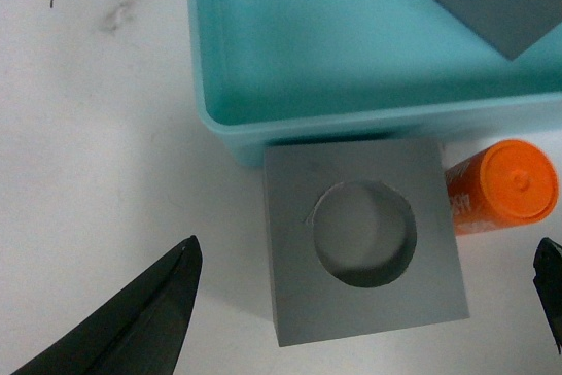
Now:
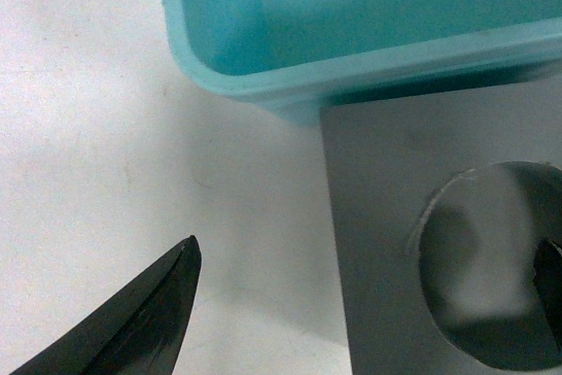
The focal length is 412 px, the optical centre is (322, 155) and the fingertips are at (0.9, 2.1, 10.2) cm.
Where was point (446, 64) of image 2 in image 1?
[335, 127]
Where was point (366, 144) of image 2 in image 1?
[288, 168]
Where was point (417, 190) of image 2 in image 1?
[313, 192]
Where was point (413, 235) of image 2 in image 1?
[310, 215]
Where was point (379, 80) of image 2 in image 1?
[296, 134]
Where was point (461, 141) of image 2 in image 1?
[337, 168]
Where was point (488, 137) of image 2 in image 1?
[351, 166]
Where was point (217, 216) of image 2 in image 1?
[184, 227]
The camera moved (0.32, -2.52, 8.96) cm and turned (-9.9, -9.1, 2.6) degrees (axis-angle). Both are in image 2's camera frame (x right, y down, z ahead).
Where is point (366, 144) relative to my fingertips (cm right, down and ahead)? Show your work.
In image 1: (288, 168)
Lens distortion: small
Without the rotation = (288, 168) rotated by (9.9, 9.1, -2.6) degrees = (353, 96)
Shift in y = 96 − 144 = -48 px
Pixels from centre = 96 − 155 = -59 px
Depth = (focal length × move down − pixels from centre × move ahead) / shift = (412 × (-2.52) − (-59) × 8.96) / (-48) = (-1038.24 − (-528.64)) / (-48) = -509.6 / (-48) = 10.6 cm
Right of the camera = (x − centre x) × depth / focal length = (366 − 322) × 10.6 / 412 = 1.1 cm
Down from the camera = (y − centre y) × depth / focal length = (144 − 155) × 10.6 / 412 = -0.3 cm
From the fingertips = (right, down, depth) − fingertips = (1.1, -0.3, 10.6) − (0.9, 2.1, 10.2) = (0.2, -2.4, 0.4) cm
Between the fingers? no
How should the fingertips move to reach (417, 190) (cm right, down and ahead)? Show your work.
In image 1: (313, 192)
Lens distortion: small
Without the rotation = (313, 192) rotated by (9.9, 9.1, -2.6) degrees = (379, 119)
Shift in y = 119 − 190 = -71 px
Pixels from centre = 119 − 155 = -36 px
Depth = (focal length × move down − pixels from centre × move ahead) / shift = (412 × (-2.52) − (-36) × 8.96) / (-71) = (-1038.24 − (-322.56)) / (-71) = -715.68 / (-71) = 10.1 cm
Right of the camera = (x − centre x) × depth / focal length = (417 − 322) × 10.1 / 412 = 2.3 cm
Down from the camera = (y − centre y) × depth / focal length = (190 − 155) × 10.1 / 412 = 0.9 cm
From the fingertips = (right, down, depth) − fingertips = (2.3, 0.9, 10.1) − (0.9, 2.1, 10.2) = (1.4, -1.2, -0.1) cm
Between the fingers? maybe
